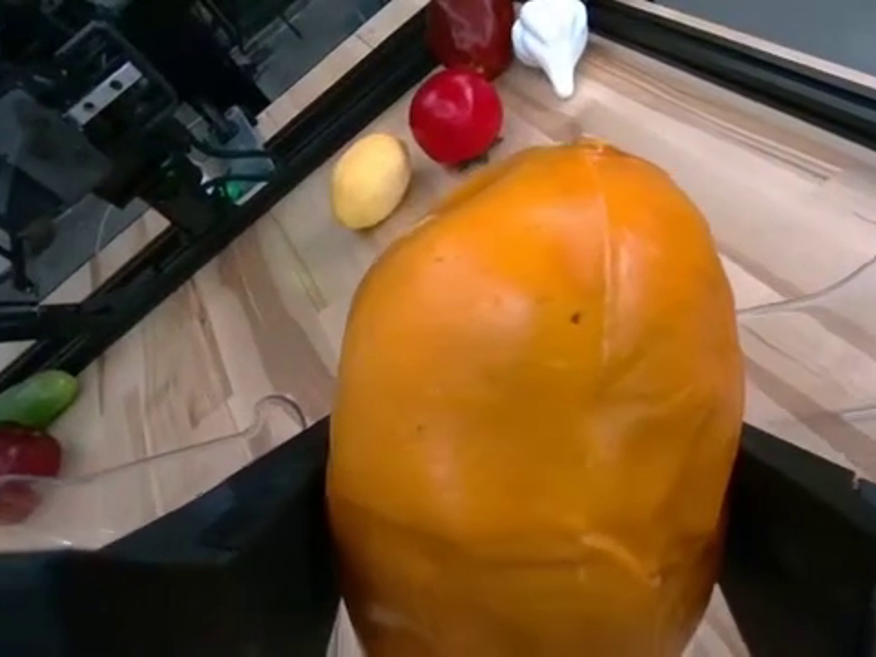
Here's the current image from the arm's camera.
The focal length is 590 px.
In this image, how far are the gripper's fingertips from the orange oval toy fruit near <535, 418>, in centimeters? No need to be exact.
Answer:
4cm
